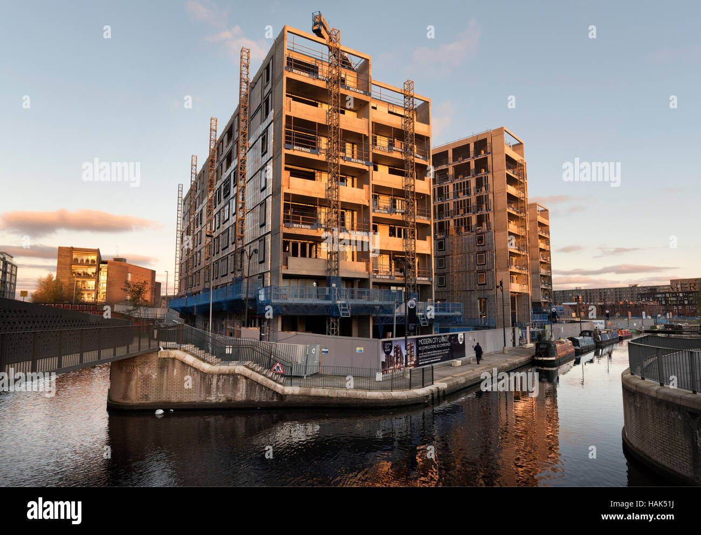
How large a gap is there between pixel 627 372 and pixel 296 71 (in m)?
40.4

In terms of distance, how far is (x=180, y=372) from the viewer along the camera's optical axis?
22.5m

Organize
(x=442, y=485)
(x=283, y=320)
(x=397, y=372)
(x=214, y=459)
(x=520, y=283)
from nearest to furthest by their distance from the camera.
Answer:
(x=442, y=485) → (x=214, y=459) → (x=397, y=372) → (x=283, y=320) → (x=520, y=283)

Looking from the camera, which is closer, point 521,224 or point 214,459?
point 214,459

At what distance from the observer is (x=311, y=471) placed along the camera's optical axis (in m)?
13.9

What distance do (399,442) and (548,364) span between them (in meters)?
29.8

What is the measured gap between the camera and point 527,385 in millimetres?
31188

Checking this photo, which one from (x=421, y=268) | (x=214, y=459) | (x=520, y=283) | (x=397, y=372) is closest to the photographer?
(x=214, y=459)

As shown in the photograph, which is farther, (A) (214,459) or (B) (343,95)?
(B) (343,95)

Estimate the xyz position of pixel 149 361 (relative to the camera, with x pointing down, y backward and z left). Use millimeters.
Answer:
(5420, -22469, 11536)

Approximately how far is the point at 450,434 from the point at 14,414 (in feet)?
76.1

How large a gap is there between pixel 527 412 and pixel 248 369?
16231 mm

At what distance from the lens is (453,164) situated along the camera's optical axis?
76.1 metres

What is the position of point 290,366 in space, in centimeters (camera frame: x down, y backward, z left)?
(601, -2369, 361)

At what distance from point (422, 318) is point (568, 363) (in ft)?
59.2

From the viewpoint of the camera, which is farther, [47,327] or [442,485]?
[47,327]

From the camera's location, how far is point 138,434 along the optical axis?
18.4m

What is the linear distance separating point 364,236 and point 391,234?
26.1ft

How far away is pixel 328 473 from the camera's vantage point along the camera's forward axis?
13.7 m

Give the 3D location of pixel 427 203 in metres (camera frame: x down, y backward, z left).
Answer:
(-8.50, -52.28, -10.34)

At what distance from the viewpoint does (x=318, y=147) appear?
141 feet

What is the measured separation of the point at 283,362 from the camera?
24.5 meters

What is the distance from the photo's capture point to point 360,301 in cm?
3966
